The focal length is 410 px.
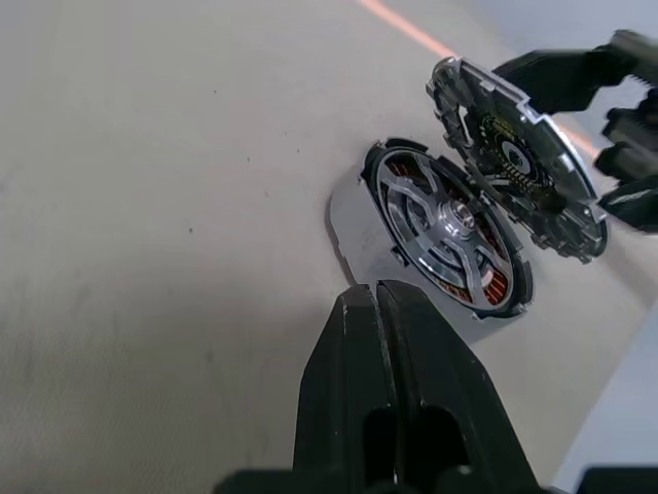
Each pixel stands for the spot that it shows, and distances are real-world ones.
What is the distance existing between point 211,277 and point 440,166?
0.12 metres

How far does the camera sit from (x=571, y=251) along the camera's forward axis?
15.9cm

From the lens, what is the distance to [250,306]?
0.448ft

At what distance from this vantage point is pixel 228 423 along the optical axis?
11.2 cm

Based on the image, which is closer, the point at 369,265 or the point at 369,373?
the point at 369,373

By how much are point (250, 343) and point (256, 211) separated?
5.4cm

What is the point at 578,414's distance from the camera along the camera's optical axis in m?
0.19

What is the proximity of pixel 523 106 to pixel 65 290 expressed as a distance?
0.484 feet

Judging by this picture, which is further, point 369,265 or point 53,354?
point 369,265

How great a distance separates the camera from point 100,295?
0.373 feet

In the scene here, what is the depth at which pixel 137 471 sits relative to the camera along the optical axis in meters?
0.10

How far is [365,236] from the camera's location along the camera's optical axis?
152 mm

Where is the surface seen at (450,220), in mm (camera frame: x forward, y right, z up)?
(173, 51, 12)

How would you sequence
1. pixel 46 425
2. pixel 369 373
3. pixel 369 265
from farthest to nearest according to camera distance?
pixel 369 265 > pixel 46 425 > pixel 369 373

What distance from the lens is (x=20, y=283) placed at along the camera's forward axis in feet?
0.34

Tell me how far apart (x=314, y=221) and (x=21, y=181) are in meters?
0.10

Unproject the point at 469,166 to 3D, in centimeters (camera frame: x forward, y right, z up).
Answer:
(18.8, 6.4, 3.9)

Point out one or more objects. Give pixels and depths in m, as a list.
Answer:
- motor housing [492, 285]: 0.166 m
- spoked rotor [452, 218]: 0.174 m
